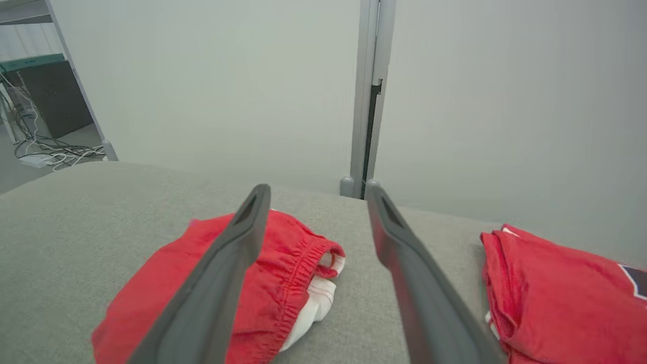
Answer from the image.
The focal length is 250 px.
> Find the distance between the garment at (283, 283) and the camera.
7.2 inches
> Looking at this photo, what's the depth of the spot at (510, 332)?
7.2 inches
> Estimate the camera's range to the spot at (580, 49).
15.9 inches
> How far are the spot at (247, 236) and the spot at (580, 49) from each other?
24.7 inches
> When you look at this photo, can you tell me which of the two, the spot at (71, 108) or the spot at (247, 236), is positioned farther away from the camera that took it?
the spot at (71, 108)
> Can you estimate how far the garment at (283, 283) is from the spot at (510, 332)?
7.1 inches
